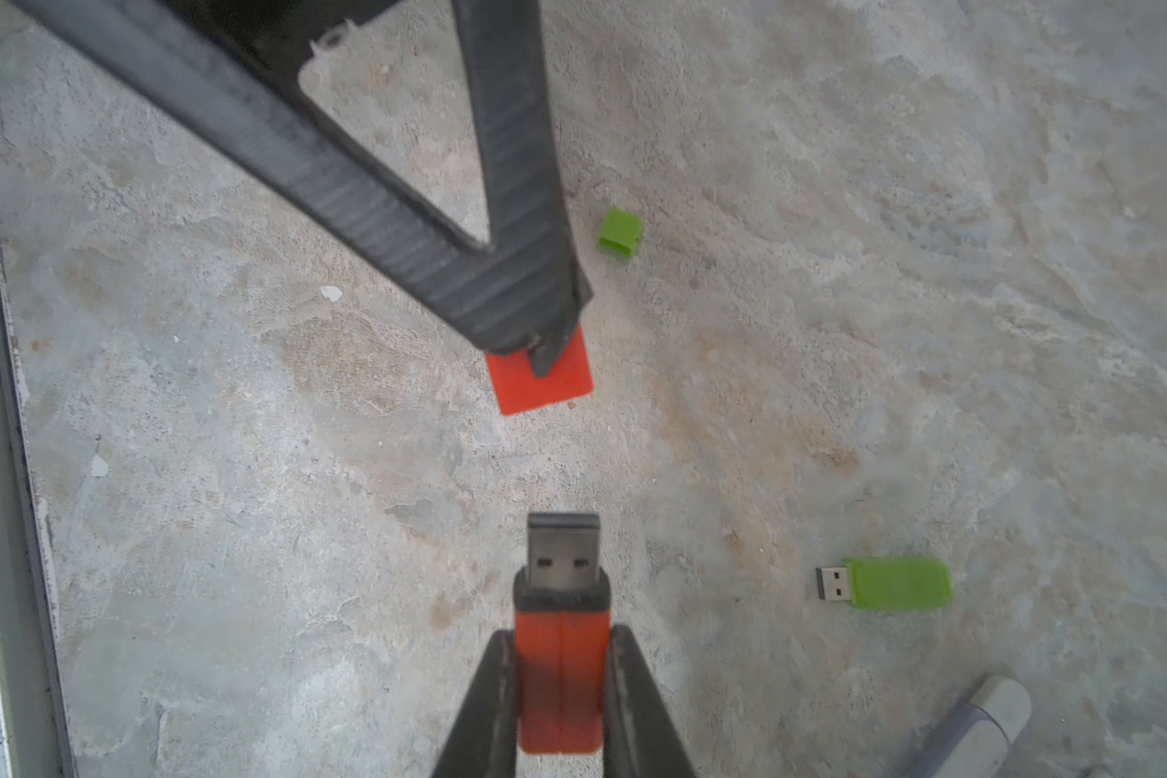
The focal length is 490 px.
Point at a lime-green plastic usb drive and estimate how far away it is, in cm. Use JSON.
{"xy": [881, 584], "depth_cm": 20.3}
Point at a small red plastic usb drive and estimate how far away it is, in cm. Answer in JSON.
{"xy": [561, 584], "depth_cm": 8.4}
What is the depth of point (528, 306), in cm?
7.6
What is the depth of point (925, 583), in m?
0.20
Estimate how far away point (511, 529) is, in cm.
20.5
